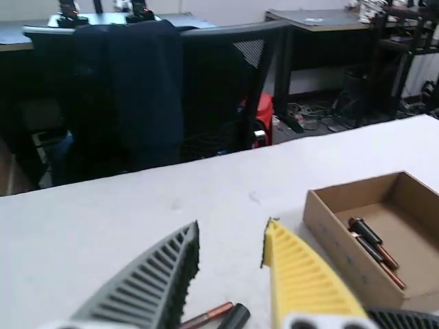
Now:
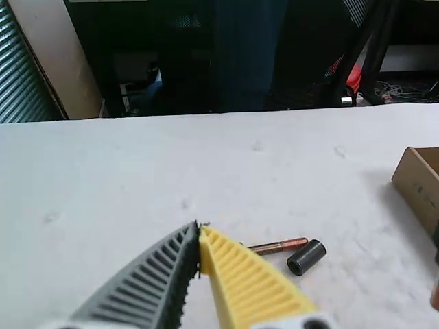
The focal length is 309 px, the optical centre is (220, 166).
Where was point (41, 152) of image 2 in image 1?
out of view
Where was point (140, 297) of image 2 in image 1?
on the gripper
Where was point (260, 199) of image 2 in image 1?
hidden
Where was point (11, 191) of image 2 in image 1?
out of view
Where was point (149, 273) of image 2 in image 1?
on the gripper
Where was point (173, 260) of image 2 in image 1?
on the gripper
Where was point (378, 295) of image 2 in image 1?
out of view
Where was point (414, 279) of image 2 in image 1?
hidden
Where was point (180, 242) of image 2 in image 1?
on the gripper
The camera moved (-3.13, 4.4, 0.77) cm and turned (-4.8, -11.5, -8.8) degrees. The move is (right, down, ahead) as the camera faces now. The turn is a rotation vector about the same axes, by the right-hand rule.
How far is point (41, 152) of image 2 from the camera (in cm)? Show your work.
In image 1: out of view, so can't triangulate
Depth ≈ 45.1 cm
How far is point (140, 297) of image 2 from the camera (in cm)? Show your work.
In image 1: it moves with the camera, so can't triangulate
Depth ≈ 8.8 cm
